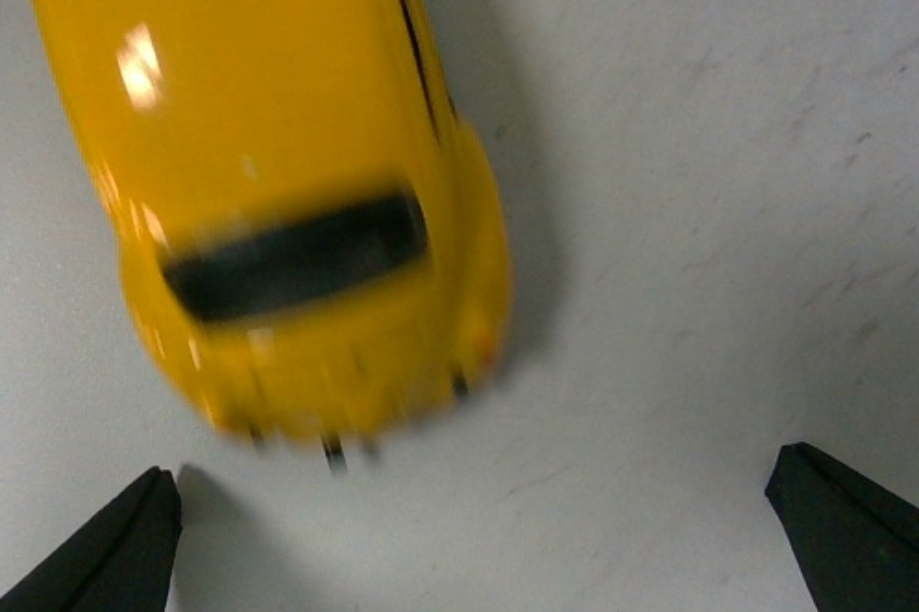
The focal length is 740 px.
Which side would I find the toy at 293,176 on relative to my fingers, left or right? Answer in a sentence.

In this image, the toy at 293,176 sits on the gripper's left.

